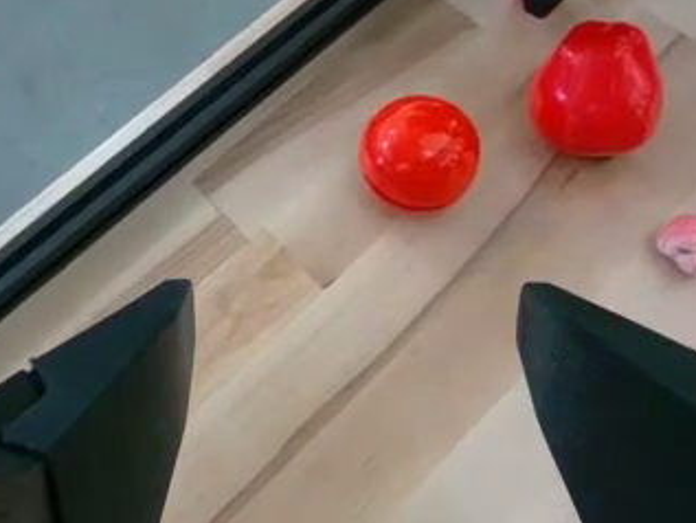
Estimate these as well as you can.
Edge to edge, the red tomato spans fifty-three millimetres.
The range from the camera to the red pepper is three hundred ten millimetres.
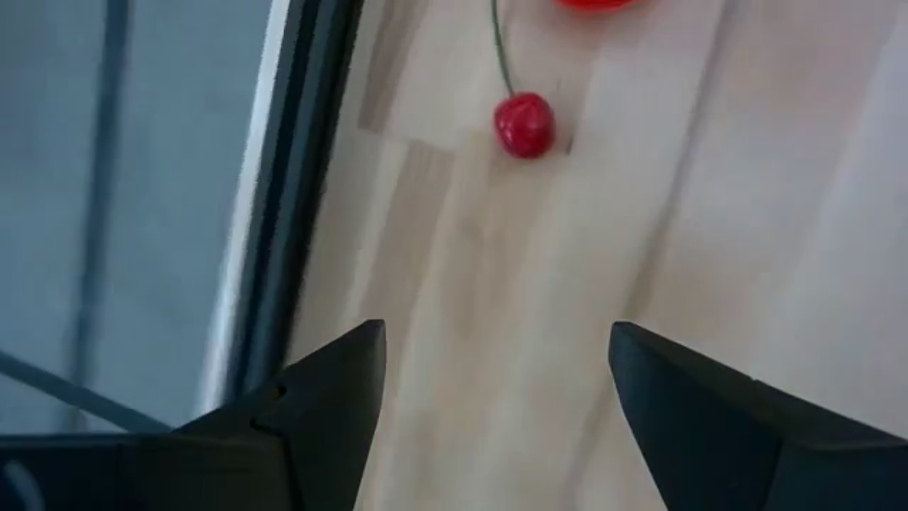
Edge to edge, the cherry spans twenty-one millimetres.
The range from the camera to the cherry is one hundred sixty millimetres.
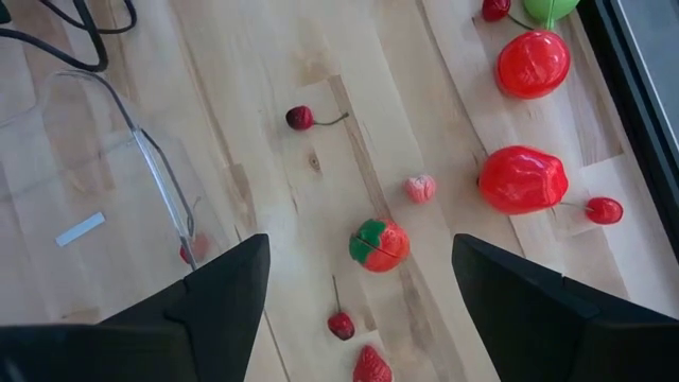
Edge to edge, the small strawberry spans forty-one millimetres.
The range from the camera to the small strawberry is two hundred sixty-two millimetres.
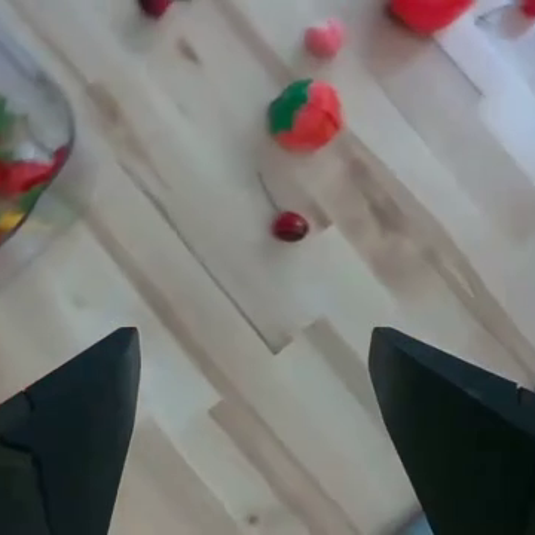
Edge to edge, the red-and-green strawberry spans forty-six millimetres.
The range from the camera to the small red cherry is three hundred thirteen millimetres.
